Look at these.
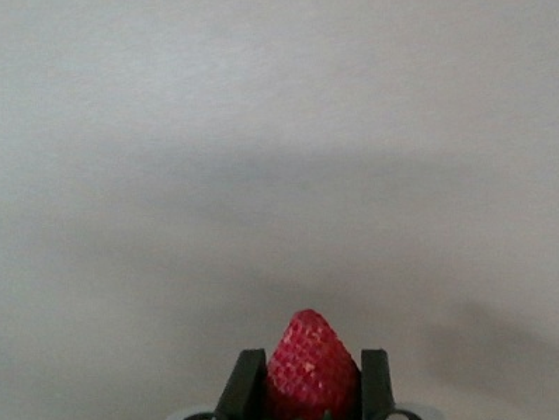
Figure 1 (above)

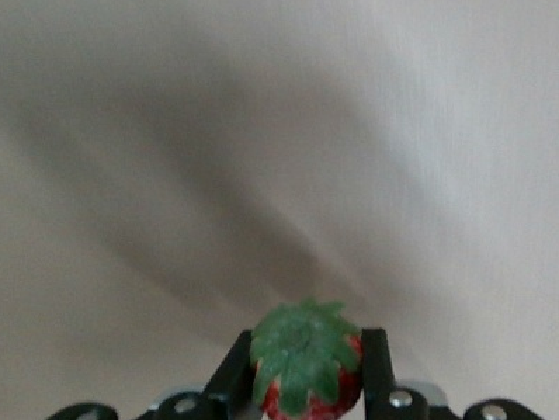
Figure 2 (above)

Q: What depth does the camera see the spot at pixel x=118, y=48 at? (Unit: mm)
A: 160 millimetres
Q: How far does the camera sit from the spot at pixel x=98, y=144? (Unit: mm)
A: 166 millimetres
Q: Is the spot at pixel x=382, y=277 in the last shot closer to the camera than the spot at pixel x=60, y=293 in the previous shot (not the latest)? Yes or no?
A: yes
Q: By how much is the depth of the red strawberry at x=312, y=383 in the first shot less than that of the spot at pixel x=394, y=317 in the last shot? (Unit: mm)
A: 27 millimetres
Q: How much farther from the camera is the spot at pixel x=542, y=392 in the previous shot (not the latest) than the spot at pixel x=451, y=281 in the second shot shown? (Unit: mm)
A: 43 millimetres
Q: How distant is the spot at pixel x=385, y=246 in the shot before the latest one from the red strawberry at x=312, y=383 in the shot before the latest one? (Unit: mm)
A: 103 millimetres
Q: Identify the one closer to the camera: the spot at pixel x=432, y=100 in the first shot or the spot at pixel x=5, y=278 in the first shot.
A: the spot at pixel x=432, y=100 in the first shot
